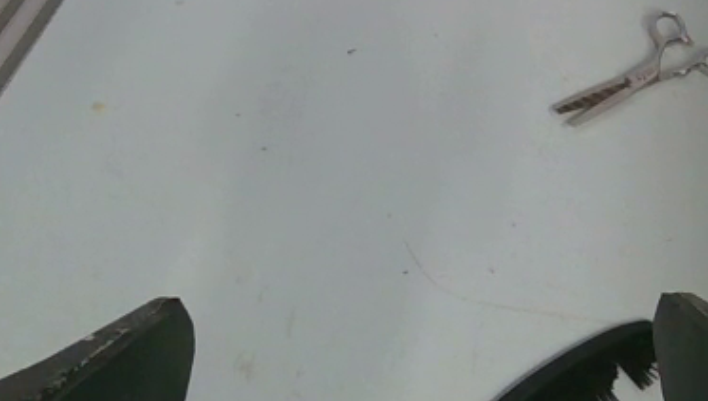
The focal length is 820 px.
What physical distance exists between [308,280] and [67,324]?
0.369ft

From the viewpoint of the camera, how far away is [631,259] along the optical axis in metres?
0.44

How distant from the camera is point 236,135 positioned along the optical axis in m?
0.46

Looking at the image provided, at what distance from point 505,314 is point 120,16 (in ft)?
0.94

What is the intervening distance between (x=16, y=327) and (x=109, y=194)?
80 millimetres

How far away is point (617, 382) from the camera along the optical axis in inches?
15.61

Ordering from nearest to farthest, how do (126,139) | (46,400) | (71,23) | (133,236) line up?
(46,400) < (133,236) < (126,139) < (71,23)

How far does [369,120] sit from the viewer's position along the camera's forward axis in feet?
1.56

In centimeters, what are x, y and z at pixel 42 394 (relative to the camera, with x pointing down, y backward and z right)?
(2.3, -9.9, -3.6)

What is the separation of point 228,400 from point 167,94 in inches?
7.27

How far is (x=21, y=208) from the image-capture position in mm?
417

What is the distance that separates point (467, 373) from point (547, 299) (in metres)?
0.06

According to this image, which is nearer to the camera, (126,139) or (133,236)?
(133,236)

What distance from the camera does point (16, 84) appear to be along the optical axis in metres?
0.46

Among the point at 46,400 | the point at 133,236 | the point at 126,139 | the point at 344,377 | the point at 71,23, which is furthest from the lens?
the point at 71,23

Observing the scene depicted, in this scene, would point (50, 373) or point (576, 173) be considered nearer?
point (50, 373)

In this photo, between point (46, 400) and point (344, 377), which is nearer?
point (46, 400)

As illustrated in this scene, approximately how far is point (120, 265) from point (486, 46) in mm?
266

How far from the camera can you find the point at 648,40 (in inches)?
21.60

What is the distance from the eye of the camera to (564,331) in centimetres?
41.1

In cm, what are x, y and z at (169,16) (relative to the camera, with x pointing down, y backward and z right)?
(-11.1, -50.5, -10.9)

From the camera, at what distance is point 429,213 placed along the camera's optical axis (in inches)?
17.47

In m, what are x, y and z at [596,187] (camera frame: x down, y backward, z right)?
(-0.008, -0.468, 0.143)
